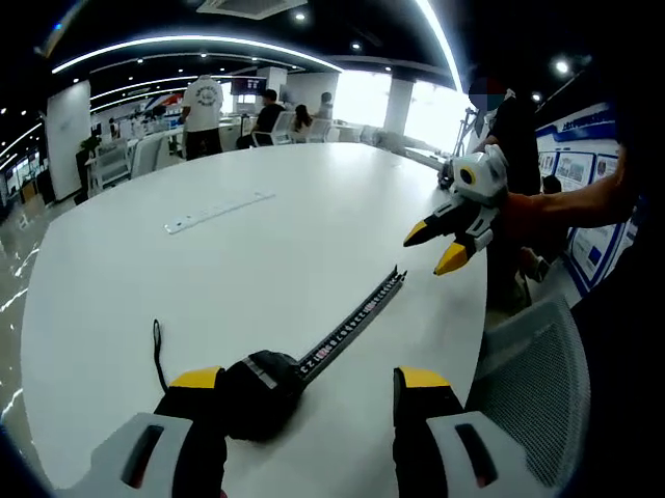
- Estimate depth: the case at (260, 389).
- 131 mm.
- Say the depth of the blade at (353, 322).
- 279 mm.
- i need the depth for pixel (259, 243)
- 397 mm.
- distance from camera to pixel (362, 155)?
- 1289 mm.
- I want to know how far pixel (346, 146) is from the camera.
- 1485 mm.
